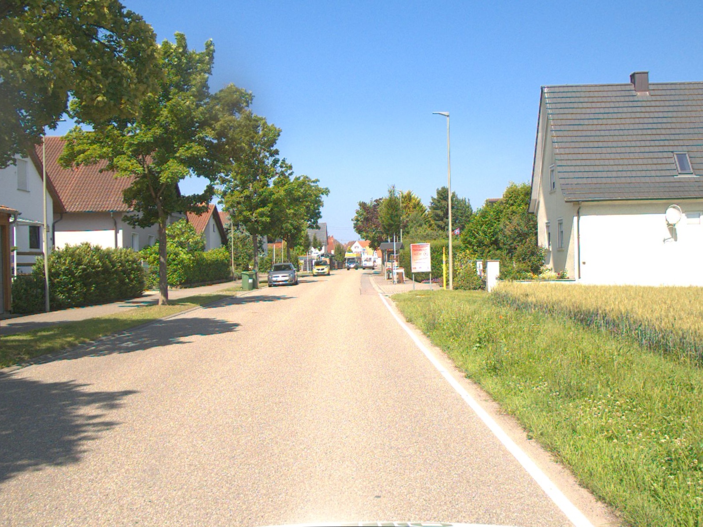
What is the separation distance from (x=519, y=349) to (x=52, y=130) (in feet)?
34.2

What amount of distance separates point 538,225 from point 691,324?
30351 millimetres

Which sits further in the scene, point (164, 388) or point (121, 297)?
point (121, 297)

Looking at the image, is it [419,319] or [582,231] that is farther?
[582,231]

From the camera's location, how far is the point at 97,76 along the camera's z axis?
11924 millimetres

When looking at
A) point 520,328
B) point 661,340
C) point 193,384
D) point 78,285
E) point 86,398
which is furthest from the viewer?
point 78,285

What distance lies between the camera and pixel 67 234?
141 feet

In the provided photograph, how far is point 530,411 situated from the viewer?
22.8ft

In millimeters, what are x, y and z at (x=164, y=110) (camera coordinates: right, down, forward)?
(-6212, -4839, 23592)

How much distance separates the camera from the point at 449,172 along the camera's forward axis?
33979mm

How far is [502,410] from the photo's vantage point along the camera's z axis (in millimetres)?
7360

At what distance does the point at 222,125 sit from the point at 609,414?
19.3 metres

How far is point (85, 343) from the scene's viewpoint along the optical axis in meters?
14.7

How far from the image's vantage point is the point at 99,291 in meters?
28.6

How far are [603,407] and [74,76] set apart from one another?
9.45 meters

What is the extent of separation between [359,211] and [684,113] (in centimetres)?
4532

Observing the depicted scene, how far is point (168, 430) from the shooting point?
6.41m

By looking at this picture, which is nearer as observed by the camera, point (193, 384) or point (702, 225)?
point (193, 384)

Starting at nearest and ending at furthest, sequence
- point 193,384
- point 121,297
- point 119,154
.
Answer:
point 193,384
point 119,154
point 121,297

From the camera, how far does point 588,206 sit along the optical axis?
32685mm

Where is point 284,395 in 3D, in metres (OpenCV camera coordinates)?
(-0.76, 1.43, 8.11)

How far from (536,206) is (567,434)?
35325mm

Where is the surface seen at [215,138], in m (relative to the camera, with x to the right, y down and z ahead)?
(-4.50, -3.93, 23.50)
